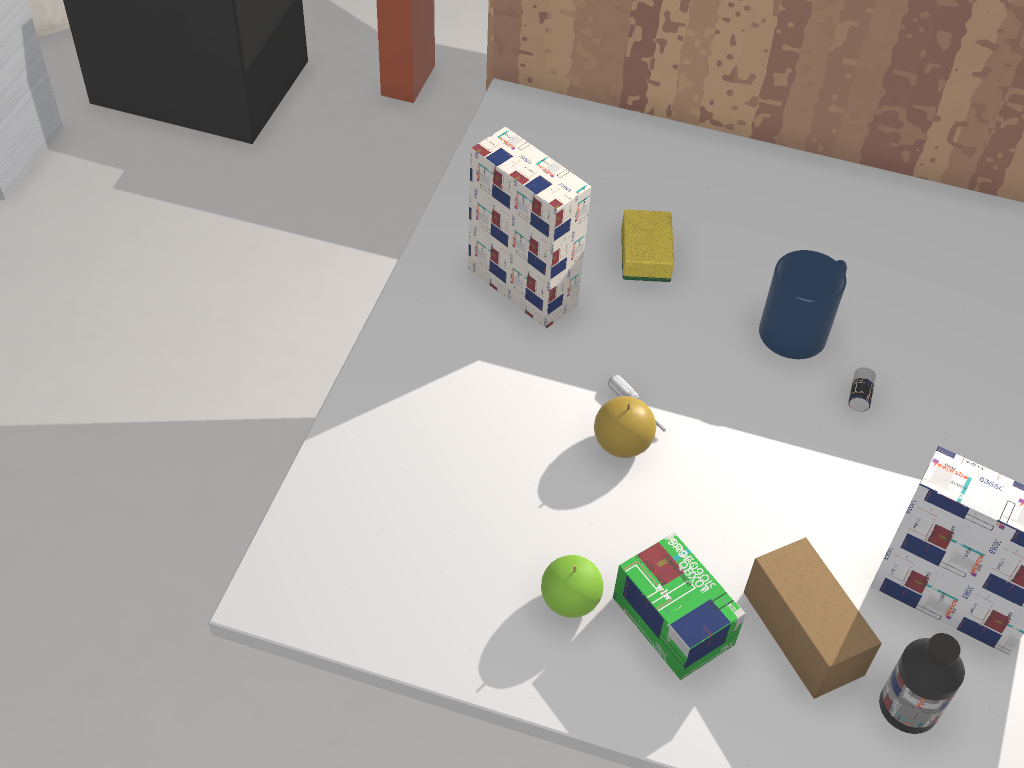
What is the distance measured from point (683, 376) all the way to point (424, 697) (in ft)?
1.706

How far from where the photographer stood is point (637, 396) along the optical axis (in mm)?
1612

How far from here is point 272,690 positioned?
2282 mm

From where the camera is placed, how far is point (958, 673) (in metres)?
1.304

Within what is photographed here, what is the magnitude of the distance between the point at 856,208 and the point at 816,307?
12.32 inches

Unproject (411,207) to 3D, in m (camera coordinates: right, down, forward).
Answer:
(-0.226, -0.397, 3.030)

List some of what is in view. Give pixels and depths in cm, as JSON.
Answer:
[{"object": "sponge", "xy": [647, 245], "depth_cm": 174.4}, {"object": "bottle", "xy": [922, 683], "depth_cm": 130.2}]

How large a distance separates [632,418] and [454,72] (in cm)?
200.1

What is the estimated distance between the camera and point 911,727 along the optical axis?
4.460ft

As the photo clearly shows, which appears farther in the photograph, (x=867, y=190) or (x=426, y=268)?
(x=867, y=190)

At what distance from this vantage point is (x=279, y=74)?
10.440 ft

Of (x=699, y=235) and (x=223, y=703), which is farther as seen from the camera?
(x=223, y=703)

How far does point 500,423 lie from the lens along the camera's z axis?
1.598 metres

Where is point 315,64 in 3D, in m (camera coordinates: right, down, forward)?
(-0.486, -0.791, 3.335)

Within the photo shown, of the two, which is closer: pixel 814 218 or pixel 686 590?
pixel 686 590

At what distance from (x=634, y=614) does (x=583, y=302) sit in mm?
462

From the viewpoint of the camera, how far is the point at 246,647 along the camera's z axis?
2330mm

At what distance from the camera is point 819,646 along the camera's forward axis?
134.7 centimetres
